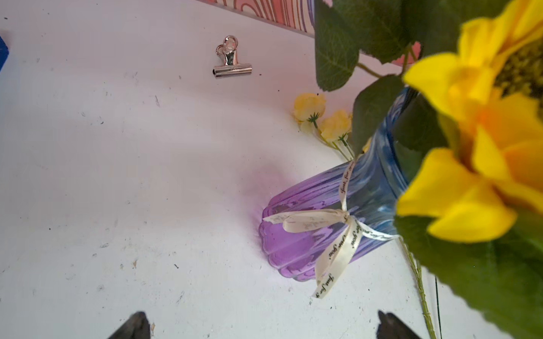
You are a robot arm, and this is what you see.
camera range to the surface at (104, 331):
9.0 in
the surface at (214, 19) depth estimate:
17.6 in
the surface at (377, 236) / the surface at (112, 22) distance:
17.0 in
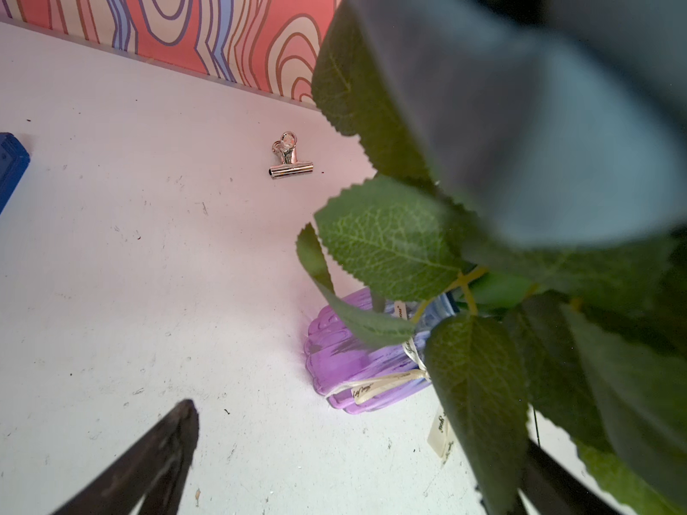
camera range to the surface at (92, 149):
12.0 in
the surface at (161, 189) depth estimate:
12.6 in
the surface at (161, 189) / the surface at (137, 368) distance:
7.2 in
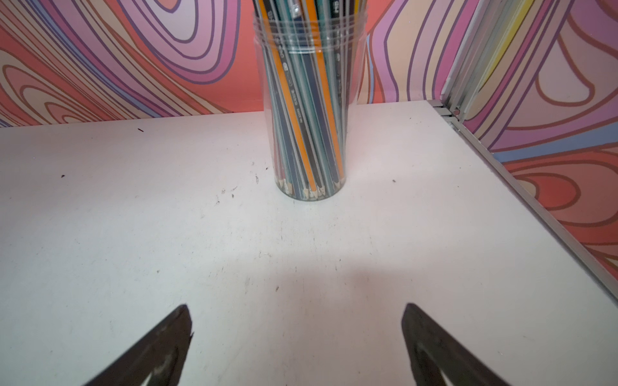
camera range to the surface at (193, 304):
6.6 in
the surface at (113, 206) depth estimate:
9.4 in
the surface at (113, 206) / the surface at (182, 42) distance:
10.1 in
